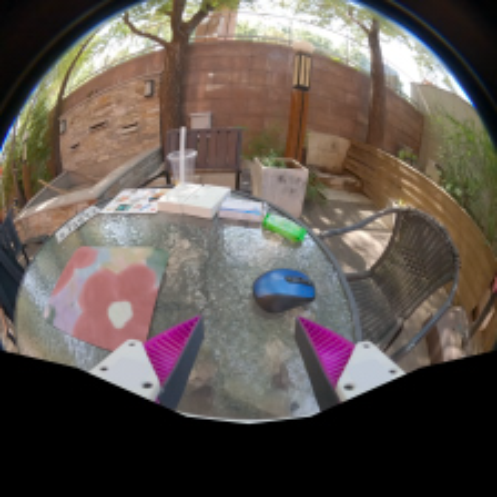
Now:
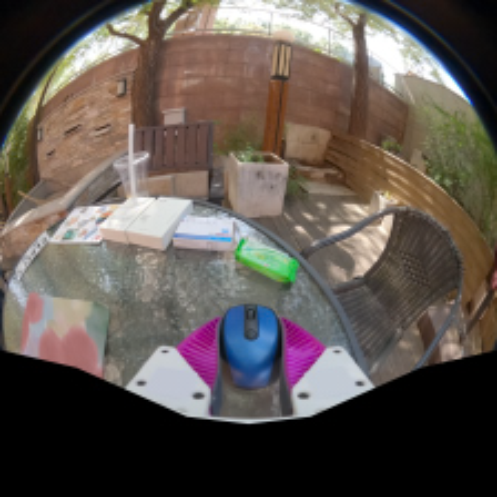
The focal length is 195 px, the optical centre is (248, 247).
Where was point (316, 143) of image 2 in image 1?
[336, 151]
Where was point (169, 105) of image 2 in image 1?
[196, 109]
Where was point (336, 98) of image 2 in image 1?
[355, 108]
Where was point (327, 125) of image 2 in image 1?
[346, 134]
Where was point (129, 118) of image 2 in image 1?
[158, 119]
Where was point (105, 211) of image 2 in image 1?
[156, 193]
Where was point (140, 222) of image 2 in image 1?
[193, 199]
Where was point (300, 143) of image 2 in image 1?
[321, 151]
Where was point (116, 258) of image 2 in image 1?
[170, 224]
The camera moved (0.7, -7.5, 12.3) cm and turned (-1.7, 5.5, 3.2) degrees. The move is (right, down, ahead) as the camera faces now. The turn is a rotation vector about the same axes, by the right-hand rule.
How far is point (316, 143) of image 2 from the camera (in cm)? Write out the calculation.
Same point in image 1: (336, 151)
Lens distortion: too large to triangulate
Depth by eye ~ 285.2 cm
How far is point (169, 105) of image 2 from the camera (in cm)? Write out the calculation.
Same point in image 1: (196, 109)
Lens distortion: too large to triangulate
Depth by eye ~ 217.2 cm
